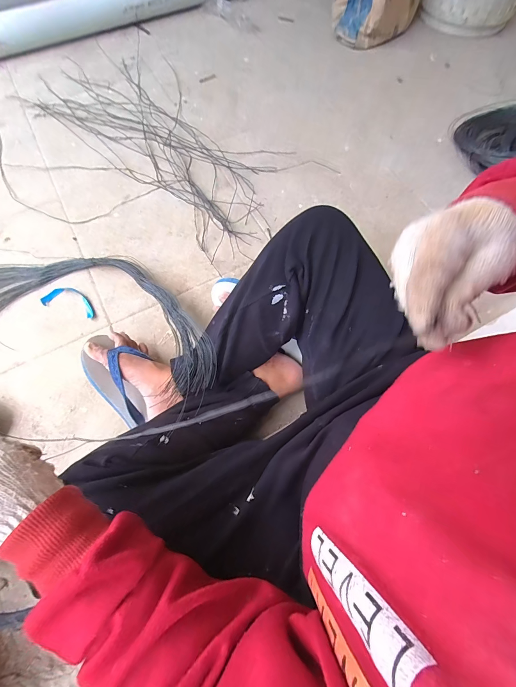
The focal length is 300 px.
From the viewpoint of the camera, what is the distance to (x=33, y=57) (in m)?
0.890

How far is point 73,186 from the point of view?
0.717 meters

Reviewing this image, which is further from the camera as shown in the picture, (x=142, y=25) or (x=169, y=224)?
(x=142, y=25)

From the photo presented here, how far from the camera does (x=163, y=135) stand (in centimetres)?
77.2

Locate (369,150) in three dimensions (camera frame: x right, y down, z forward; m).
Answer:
(0.293, -0.509, 0.783)

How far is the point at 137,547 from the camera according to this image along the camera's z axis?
236mm

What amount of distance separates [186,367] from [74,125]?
767mm

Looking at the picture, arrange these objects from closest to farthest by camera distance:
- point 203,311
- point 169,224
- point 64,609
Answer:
point 64,609, point 203,311, point 169,224

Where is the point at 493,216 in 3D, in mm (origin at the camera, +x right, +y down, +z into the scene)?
(162, -88, 205)

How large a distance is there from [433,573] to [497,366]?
0.157 metres

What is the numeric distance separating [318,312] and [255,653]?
1.171ft

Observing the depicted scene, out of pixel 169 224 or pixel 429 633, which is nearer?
pixel 429 633

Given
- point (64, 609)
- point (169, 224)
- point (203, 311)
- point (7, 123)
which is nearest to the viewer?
point (64, 609)

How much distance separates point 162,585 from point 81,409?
1.375 ft

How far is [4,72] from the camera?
0.880m

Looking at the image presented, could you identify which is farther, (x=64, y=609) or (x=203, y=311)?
(x=203, y=311)

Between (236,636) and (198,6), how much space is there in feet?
4.975

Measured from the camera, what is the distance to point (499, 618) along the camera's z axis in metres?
0.121

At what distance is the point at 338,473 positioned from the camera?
0.267 metres

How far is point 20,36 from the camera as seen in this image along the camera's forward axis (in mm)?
883

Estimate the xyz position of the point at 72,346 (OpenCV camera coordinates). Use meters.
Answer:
(-0.367, 0.005, 0.588)

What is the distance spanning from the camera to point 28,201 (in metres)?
0.710

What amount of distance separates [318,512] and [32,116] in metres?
1.131
